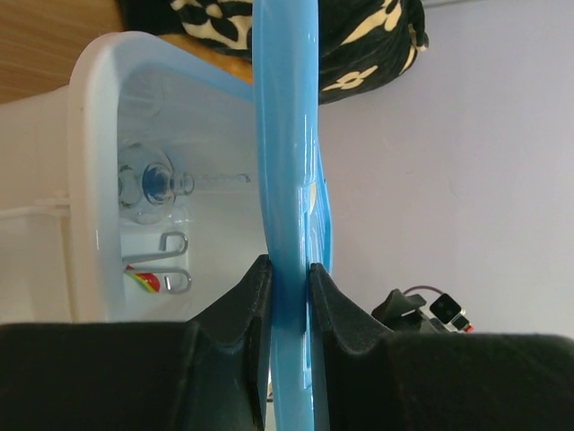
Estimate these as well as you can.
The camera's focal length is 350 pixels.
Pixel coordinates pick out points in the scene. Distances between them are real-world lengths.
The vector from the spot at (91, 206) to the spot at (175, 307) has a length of 35.7 centimeters.
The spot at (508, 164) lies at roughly 84.4 centimeters from the camera.
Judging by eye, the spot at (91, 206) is 12.3 centimeters from the camera.
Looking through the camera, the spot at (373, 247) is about 98.5 centimeters away.
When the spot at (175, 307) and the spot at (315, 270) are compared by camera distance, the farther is the spot at (175, 307).
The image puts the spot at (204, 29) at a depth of 44.7 centimeters.
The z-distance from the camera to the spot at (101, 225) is 12.5 centimeters.
